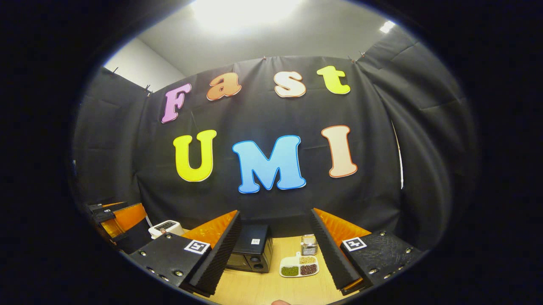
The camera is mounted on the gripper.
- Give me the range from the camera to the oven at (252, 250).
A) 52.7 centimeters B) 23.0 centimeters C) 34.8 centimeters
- C)
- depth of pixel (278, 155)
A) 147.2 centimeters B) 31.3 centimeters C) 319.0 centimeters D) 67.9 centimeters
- D)
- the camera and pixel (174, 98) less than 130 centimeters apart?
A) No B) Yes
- B)
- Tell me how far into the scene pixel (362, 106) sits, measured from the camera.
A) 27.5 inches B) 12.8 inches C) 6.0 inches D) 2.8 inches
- A)
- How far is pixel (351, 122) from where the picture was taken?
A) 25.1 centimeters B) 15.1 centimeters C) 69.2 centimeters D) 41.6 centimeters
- C)
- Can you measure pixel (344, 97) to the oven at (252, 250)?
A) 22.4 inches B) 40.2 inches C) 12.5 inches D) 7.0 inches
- B)
